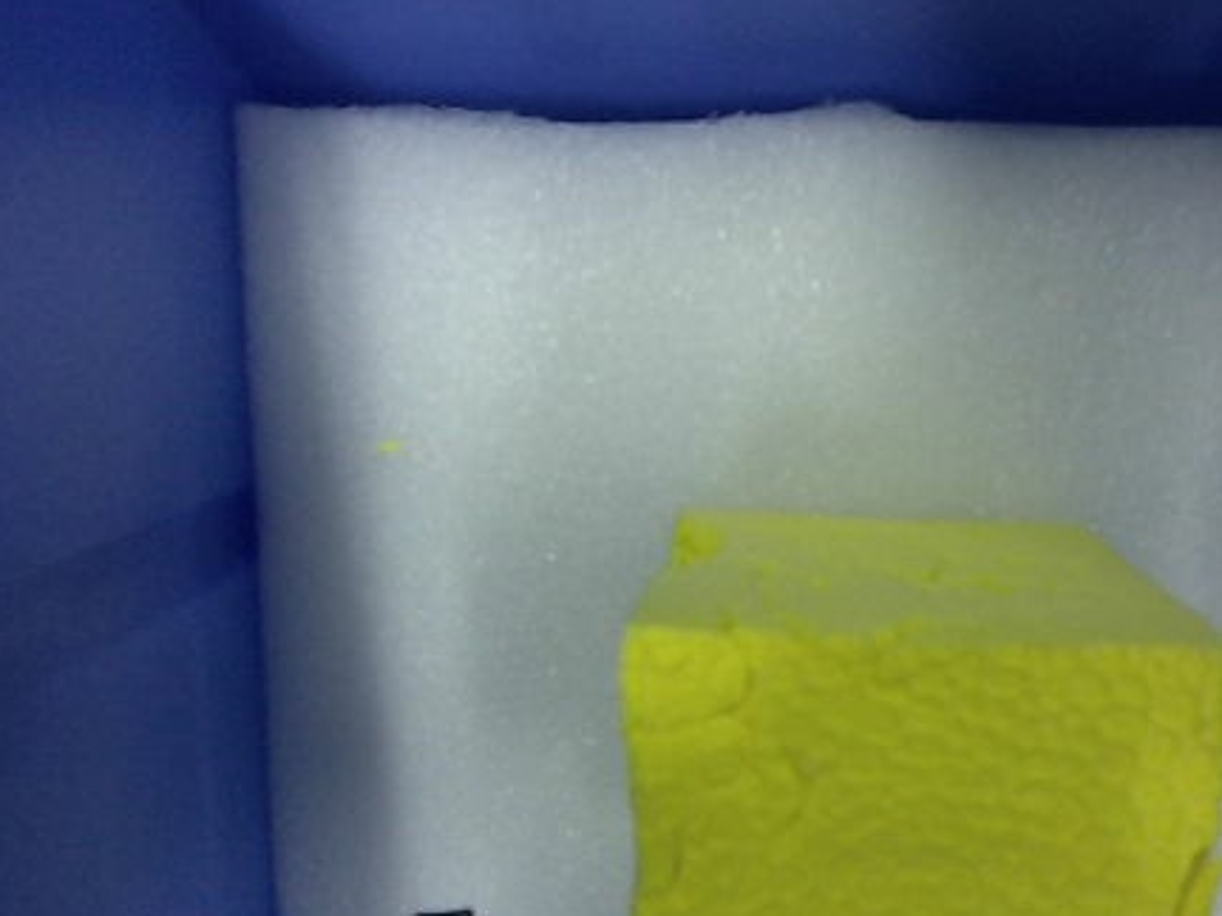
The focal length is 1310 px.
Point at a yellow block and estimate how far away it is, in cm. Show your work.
Position in the image: (925, 846)
Opposite edges: (636, 833), (1220, 833)
Size in pixels = 1220 - 636 = 584 px
True size: about 6.1 cm
Distance from the camera = focal length * true size / size in pixels = 1310 * 6.1 / 584 = 13.7 cm
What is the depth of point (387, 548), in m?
0.20
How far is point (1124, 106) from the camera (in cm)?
18.8
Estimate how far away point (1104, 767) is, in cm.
13.7
